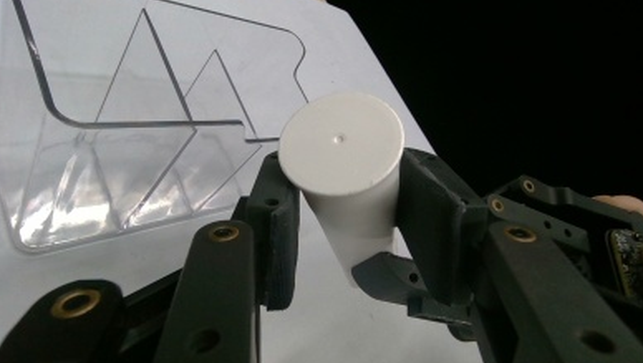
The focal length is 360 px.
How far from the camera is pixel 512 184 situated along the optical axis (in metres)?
0.148

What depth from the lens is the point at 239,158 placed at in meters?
0.167

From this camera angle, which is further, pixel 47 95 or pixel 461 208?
pixel 47 95

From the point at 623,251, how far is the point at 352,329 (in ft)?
0.563

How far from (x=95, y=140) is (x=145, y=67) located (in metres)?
0.078

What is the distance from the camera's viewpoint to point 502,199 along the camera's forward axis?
0.468ft

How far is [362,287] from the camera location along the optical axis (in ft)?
0.424

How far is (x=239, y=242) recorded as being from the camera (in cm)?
7.0

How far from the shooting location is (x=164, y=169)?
5.70 inches

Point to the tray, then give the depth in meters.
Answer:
(98,168), 0.122 meters

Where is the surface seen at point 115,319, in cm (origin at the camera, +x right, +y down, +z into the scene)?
(-3.1, 2.1, 5.5)

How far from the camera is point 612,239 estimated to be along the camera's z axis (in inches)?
5.61

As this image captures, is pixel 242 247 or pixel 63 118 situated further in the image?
pixel 63 118

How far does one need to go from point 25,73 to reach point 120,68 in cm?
5.9

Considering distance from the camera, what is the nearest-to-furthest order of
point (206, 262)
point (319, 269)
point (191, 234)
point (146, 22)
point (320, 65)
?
point (206, 262), point (146, 22), point (191, 234), point (319, 269), point (320, 65)

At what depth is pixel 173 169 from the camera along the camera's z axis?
148mm

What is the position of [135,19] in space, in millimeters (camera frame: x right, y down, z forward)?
(-75, -66, 144)

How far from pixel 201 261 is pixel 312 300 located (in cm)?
19.6
